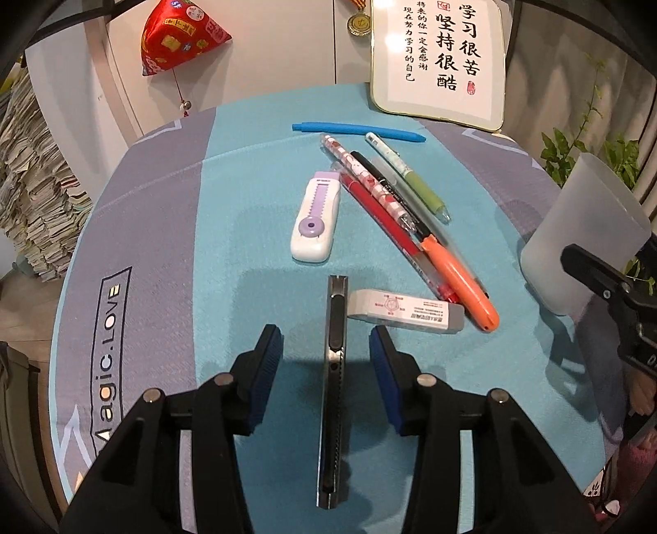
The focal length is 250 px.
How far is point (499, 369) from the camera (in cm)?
11.3
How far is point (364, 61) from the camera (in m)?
0.456
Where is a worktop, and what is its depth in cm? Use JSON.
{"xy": [155, 214], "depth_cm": 18.7}
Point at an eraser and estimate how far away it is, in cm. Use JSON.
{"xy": [405, 309], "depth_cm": 12.6}
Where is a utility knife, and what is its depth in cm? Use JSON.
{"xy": [334, 369], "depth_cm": 11.4}
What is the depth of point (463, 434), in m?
0.097
